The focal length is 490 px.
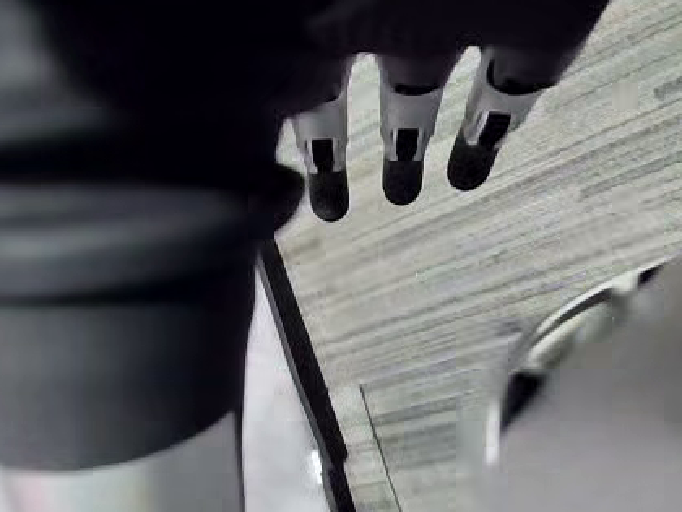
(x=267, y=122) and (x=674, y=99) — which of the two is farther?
(x=674, y=99)

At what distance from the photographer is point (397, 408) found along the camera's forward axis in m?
0.649

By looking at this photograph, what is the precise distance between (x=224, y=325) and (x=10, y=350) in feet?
0.074

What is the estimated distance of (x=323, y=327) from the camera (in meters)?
0.705

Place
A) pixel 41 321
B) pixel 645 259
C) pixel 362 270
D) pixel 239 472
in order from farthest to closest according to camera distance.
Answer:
pixel 362 270, pixel 645 259, pixel 239 472, pixel 41 321

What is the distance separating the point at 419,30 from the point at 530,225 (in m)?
0.568

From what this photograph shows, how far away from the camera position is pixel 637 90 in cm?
55.8

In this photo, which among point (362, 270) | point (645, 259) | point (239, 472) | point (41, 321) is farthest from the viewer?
point (362, 270)

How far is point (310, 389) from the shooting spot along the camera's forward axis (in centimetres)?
69.4

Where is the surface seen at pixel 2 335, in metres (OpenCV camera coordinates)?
(-0.035, 0.008, 0.050)

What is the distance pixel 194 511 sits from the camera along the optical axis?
61 millimetres

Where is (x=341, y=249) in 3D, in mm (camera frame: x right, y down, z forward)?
(0, -8, 701)

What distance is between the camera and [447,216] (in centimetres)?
63.8

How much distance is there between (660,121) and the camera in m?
0.547

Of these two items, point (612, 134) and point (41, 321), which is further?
point (612, 134)

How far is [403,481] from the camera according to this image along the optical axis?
2.096ft

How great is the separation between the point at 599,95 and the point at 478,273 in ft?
0.772

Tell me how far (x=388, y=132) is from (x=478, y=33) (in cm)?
9.1

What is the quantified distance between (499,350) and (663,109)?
311 millimetres

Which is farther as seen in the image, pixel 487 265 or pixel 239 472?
pixel 487 265

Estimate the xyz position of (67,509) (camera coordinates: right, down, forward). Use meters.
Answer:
(-0.032, 0.029, 0.055)

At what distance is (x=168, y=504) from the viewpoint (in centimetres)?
5.8
